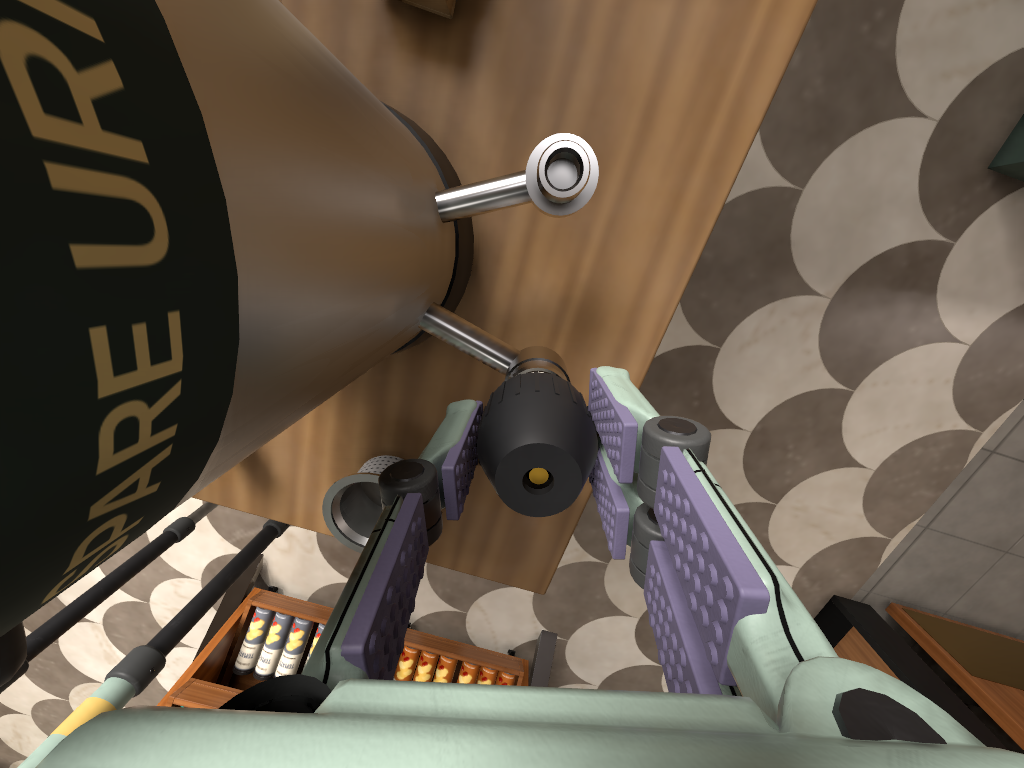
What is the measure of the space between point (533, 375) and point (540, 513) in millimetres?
49

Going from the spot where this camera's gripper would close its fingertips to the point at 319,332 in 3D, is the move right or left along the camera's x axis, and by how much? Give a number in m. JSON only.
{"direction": "left", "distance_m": 0.052}

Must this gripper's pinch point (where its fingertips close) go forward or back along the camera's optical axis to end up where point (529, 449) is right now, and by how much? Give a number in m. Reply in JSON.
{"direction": "back", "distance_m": 0.022}

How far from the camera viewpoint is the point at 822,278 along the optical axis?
3.185 feet

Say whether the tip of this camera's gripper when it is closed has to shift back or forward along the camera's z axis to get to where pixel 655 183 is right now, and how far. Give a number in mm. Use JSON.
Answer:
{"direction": "forward", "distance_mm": 90}

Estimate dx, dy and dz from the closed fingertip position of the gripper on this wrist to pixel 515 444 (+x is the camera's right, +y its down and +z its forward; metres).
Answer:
(-0.007, -0.003, -0.021)

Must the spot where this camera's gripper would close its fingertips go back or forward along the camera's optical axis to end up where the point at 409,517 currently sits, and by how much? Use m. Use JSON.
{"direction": "back", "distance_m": 0.048}

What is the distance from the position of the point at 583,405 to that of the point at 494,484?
43 millimetres

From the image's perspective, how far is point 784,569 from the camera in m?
1.296

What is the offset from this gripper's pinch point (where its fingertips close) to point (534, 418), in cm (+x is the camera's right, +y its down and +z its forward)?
(-0.1, -1.0, -1.6)

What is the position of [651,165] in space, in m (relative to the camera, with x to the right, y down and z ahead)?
(0.082, -0.128, 0.215)

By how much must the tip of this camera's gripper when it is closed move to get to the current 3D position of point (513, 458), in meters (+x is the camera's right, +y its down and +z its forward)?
(-0.008, 0.001, -0.021)

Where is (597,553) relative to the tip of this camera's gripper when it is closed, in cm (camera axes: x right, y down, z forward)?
(29.8, 58.6, 118.7)

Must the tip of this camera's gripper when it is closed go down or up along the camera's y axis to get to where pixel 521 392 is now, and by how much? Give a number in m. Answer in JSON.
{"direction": "up", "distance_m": 0.018}

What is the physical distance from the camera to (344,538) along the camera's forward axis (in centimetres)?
26.8

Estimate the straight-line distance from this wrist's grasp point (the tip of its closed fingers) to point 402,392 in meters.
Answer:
0.170

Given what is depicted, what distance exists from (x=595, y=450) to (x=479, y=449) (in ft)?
0.128

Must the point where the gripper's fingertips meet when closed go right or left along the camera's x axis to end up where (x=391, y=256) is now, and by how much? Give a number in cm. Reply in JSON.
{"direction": "left", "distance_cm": 4.6}

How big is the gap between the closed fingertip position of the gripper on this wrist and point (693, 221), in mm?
184

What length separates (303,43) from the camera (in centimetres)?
8.5
